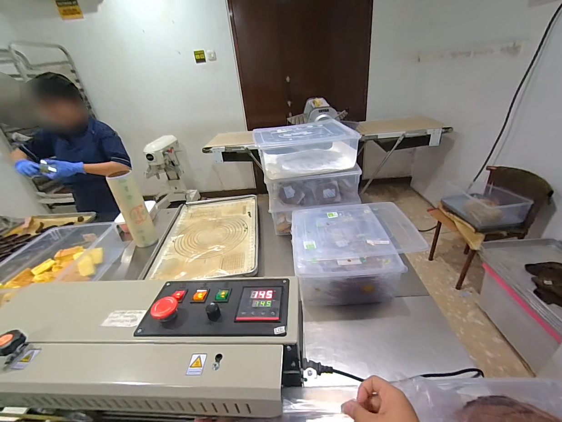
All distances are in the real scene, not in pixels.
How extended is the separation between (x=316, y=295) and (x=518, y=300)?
1.156 metres

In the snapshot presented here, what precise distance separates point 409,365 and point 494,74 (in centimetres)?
183.4

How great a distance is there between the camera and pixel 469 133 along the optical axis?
182.8cm

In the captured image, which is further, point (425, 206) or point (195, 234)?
point (425, 206)

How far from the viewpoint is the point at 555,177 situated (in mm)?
1282

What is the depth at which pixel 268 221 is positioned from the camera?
3.652 feet

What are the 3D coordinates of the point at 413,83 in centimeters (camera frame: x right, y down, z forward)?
(112.0, -107.0, 214.1)

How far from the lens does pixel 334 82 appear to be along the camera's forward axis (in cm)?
245.3

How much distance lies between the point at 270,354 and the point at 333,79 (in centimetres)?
260.6

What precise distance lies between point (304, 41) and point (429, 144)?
4.587 feet

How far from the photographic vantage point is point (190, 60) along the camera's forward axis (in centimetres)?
246.1

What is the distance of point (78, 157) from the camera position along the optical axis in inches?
52.08

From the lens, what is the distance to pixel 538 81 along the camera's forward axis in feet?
4.330

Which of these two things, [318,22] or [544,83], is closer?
[544,83]

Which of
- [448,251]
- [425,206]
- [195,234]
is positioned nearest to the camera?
[195,234]

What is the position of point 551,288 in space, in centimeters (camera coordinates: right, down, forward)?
(118.2, 33.9, 111.1)

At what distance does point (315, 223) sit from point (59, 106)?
54.02 inches

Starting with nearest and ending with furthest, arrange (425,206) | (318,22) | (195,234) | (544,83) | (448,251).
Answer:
(195,234) → (544,83) → (448,251) → (318,22) → (425,206)

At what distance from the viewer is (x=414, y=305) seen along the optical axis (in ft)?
2.254

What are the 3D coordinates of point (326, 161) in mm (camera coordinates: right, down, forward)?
(171, -188, 960)

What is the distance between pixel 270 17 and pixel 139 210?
2116 millimetres

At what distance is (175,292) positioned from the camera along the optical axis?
0.451 metres

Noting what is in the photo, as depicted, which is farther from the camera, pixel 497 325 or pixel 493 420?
pixel 497 325
